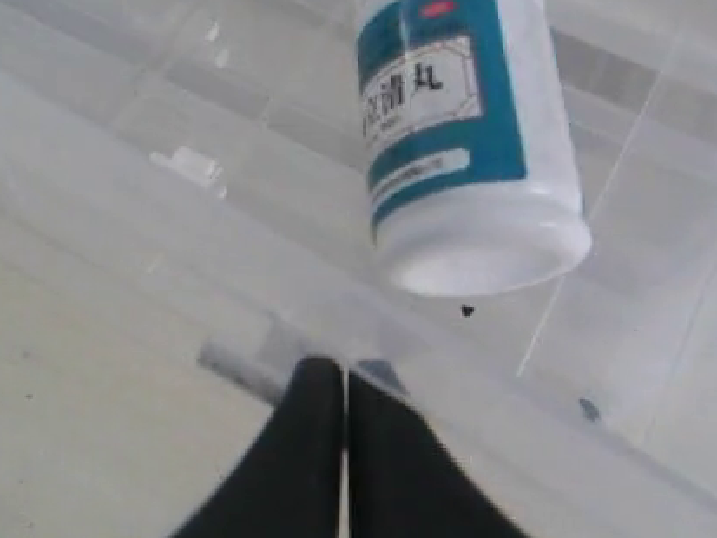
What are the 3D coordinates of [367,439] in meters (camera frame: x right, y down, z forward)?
(0.001, 0.018, 0.095)

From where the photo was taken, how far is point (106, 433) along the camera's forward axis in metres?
0.30

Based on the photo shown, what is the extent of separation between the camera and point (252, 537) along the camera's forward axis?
0.07m

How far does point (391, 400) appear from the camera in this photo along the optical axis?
10.2 centimetres

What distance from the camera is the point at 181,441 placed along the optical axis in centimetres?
30.4

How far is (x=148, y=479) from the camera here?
0.974 feet

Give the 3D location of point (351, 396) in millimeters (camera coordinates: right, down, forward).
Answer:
(-1, 15, 105)

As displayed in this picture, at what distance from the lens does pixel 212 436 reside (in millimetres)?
305

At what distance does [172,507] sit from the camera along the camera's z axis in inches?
11.54

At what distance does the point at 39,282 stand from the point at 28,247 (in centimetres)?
1.6

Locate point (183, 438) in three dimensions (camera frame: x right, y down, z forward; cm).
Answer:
(-6.1, 5.8, 30.4)

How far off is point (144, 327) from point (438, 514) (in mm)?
257

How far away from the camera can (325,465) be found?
89mm

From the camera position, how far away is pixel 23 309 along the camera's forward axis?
0.32 m

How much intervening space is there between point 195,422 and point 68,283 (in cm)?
7.4
